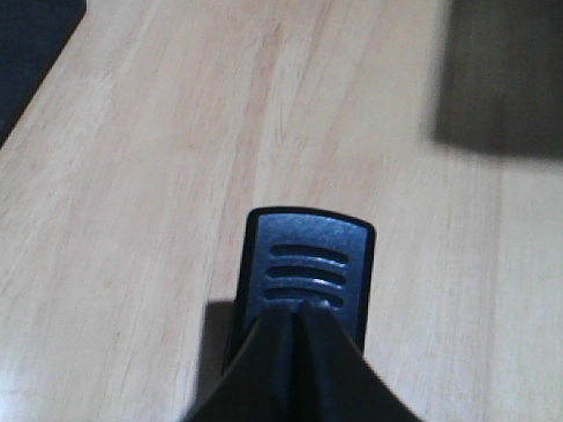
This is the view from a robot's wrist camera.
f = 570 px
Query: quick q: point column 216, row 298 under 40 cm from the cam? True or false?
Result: true
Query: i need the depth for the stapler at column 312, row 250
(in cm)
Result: 12.5 cm.
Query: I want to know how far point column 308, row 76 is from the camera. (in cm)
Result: I'd say 26.2 cm.
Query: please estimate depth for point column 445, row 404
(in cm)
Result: 19.9 cm from the camera.
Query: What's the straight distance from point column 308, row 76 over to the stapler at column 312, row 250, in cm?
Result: Roughly 15.4 cm in a straight line.
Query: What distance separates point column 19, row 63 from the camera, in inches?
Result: The depth is 9.5 in.
